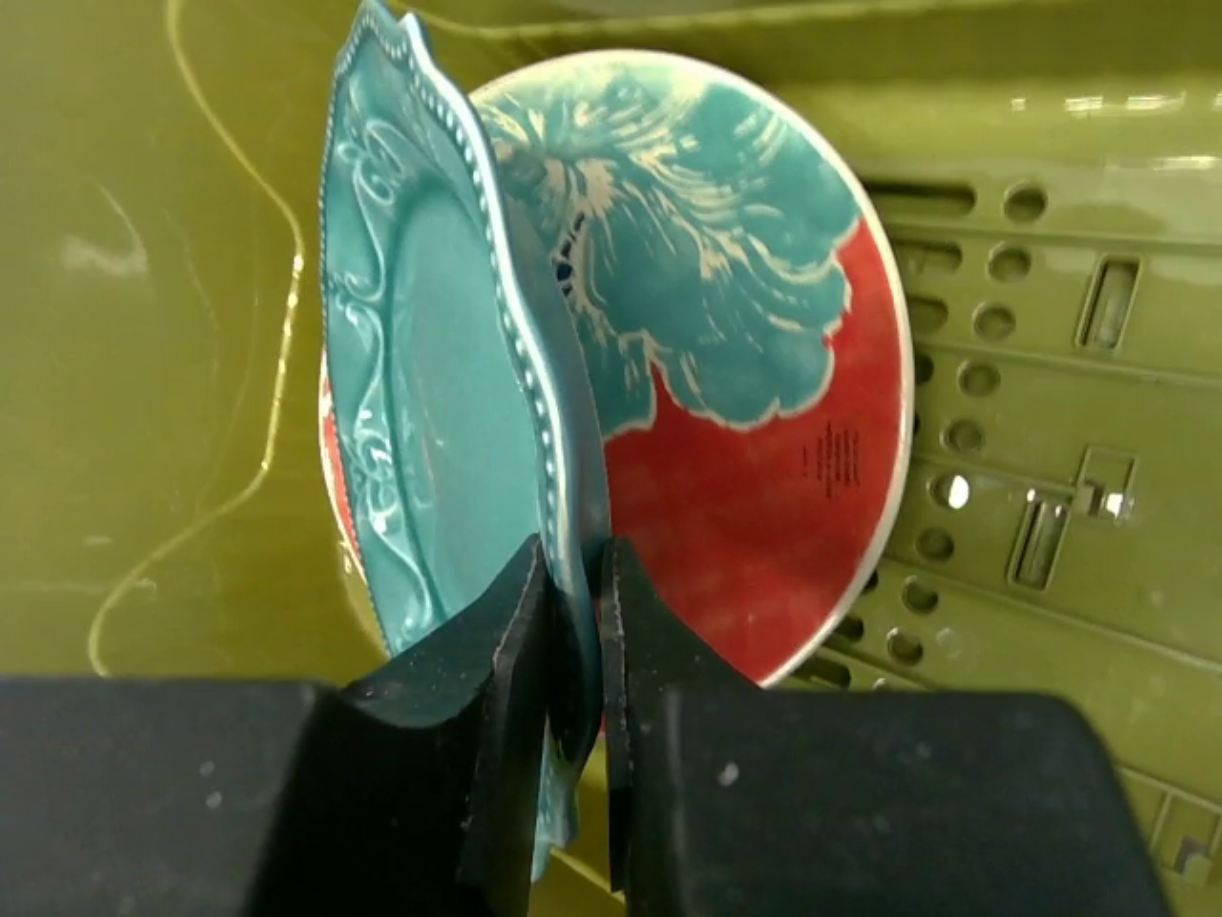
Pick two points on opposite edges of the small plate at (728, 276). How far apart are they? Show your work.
True span ≈ 17.1 cm
Edges: (640, 52), (832, 626)
Span in pixels = √((832 - 640)² + (626 - 52)²) = 605 px
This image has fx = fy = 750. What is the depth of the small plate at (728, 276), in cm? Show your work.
Depth = focal length × true span / span in pixels = 750 × 17.1 / 605 = 21.2 cm
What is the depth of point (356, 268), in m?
0.232
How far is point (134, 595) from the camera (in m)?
0.270
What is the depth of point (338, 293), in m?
0.240
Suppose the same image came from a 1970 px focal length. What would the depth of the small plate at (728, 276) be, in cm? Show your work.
Depth = focal length × true span / span in pixels = 1970 × 17.1 / 605 = 55.7 cm
